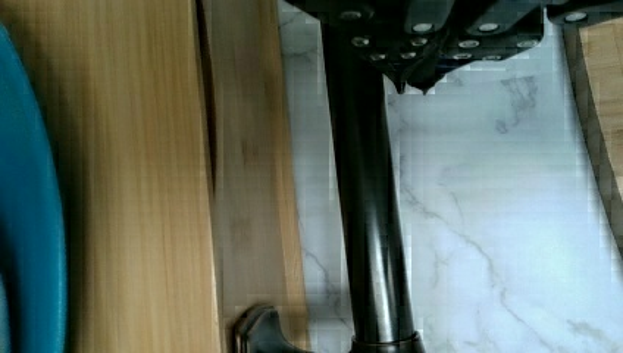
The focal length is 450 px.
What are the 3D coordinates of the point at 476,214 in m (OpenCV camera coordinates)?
(0.083, 0.022, 0.238)

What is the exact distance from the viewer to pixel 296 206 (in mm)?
248

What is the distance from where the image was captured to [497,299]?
234 millimetres

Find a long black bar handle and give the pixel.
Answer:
(368, 191)

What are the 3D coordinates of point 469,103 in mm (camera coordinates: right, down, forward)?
(80, -36, 242)

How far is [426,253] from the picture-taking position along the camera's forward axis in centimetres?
24.0

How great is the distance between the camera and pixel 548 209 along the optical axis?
23.3cm

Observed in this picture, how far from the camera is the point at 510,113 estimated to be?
238 millimetres

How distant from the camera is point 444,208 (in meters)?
0.240

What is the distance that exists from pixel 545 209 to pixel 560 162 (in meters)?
0.025

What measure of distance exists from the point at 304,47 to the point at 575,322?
0.202 meters

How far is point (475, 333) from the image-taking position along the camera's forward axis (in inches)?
9.24

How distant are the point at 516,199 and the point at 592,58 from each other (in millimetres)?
77

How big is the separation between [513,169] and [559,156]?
0.076ft

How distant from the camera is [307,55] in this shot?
10.08 inches
